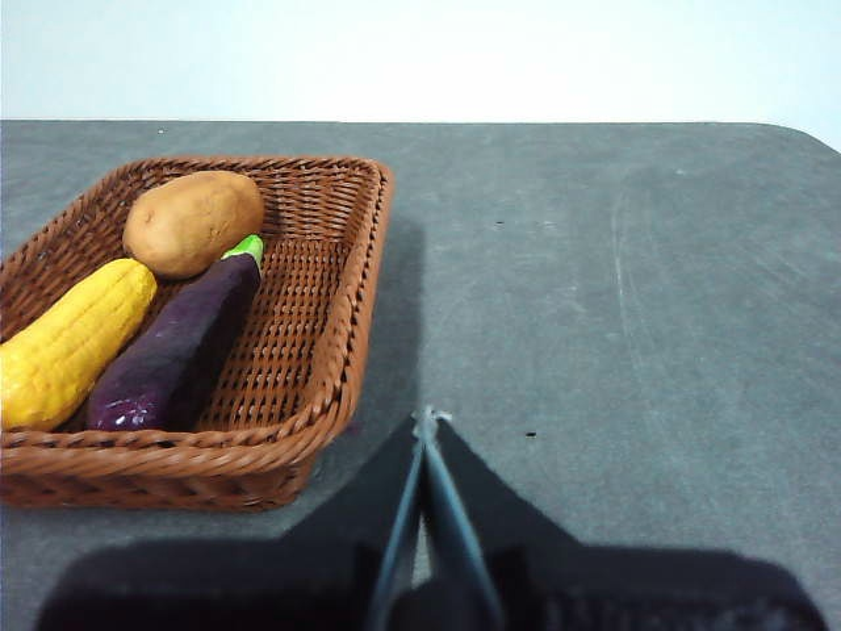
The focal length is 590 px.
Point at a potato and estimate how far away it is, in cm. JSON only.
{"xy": [195, 221], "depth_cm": 36.1}
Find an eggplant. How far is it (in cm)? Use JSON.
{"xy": [178, 349], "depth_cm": 26.6}
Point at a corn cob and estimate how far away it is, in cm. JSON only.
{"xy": [66, 343], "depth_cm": 26.8}
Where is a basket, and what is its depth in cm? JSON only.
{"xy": [335, 330], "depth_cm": 26.0}
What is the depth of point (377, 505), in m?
0.087
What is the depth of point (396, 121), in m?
0.725
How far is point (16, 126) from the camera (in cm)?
69.4
